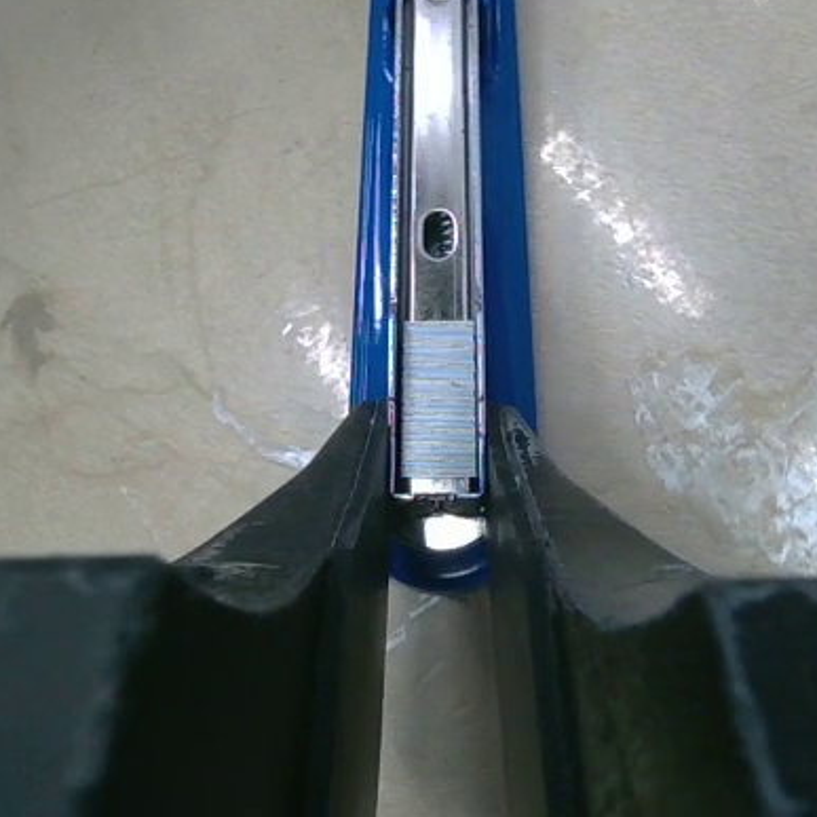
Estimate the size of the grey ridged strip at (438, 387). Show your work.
Actual size ~ 2.5 cm
Endpoints: (438, 321), (438, 482)
Size in pixels = 482 - 321 = 161 px
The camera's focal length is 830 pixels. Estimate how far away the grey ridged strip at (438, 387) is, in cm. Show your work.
Distance = focal length * actual size / size in pixels = 830 * 2.5 / 161 = 12.9 cm
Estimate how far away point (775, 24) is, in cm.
17.0
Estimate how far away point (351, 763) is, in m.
0.09
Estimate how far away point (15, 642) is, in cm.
3.2
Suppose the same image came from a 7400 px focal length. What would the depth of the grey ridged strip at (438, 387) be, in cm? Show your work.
Distance = focal length * actual size / size in pixels = 7400 * 2.5 / 161 = 114.9 cm
